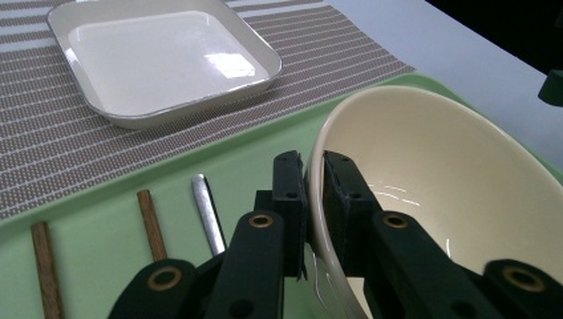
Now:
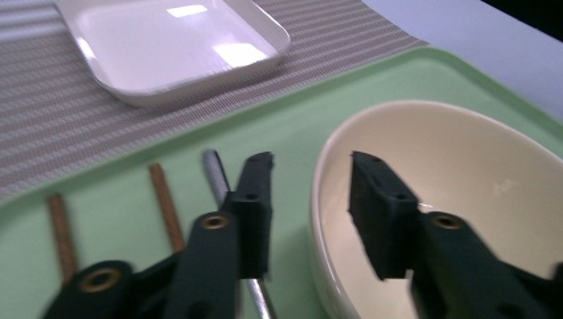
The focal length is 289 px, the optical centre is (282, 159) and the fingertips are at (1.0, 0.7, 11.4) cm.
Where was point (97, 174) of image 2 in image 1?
[86, 201]
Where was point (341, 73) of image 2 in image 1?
[332, 98]
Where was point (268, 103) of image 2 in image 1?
[259, 127]
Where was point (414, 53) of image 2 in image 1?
[402, 79]
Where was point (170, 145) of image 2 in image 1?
[160, 170]
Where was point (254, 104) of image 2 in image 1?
[245, 129]
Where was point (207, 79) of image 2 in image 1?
[199, 101]
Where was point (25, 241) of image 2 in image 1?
[7, 271]
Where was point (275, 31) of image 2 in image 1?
[267, 53]
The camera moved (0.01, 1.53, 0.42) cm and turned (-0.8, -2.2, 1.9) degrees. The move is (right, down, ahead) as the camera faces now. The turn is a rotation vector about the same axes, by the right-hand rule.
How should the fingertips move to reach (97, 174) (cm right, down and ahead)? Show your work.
Same point in image 1: (86, 201)
Lens distortion: small
Without the rotation = (86, 201) rotated by (0.8, 2.2, -1.9) degrees = (104, 202)
Disparity in y = 202 − 174 = 28 px
Pixels from centre = 202 − 159 = 43 px
Depth = (focal length × move down − pixels from centre × move ahead) ÷ disparity = (289 × 1.53 − 43 × 0.42) ÷ 28 = (442.17 − 18.06) ÷ 28 = 424.11 ÷ 28 = 15.1 cm
Right of the camera = (x − centre x) × depth ÷ focal length = (97 − 282) × 15.1 ÷ 289 = -9.7 cm
Down from the camera = (y − centre y) × depth ÷ focal length = (174 − 159) × 15.1 ÷ 289 = 0.8 cm
From the fingertips = (right, down, depth) − fingertips = (-9.7, 0.8, 15.1) − (1.0, 0.7, 11.4) = (-10.7, 0.1, 3.7) cm
Between the fingers? no
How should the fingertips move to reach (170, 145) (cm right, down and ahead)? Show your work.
Same point in image 1: (160, 170)
Lens distortion: small
Without the rotation = (160, 170) rotated by (0.8, 2.2, -1.9) degrees = (173, 170)
Disparity in y = 170 − 145 = 25 px
Pixels from centre = 170 − 159 = 11 px
Depth = (focal length × move down − pixels from centre × move ahead) ÷ disparity = (289 × 1.53 − 11 × 0.42) ÷ 25 = (442.17 − 4.62) ÷ 25 = 437.55 ÷ 25 = 17.5 cm
Right of the camera = (x − centre x) × depth ÷ focal length = (170 − 282) × 17.5 ÷ 289 = -6.8 cm
Down from the camera = (y − centre y) × depth ÷ focal length = (145 − 159) × 17.5 ÷ 289 = -0.8 cm
From the fingertips = (right, down, depth) − fingertips = (-6.8, -0.8, 17.5) − (1.0, 0.7, 11.4) = (-7.8, -1.5, 6.1) cm
Between the fingers? no
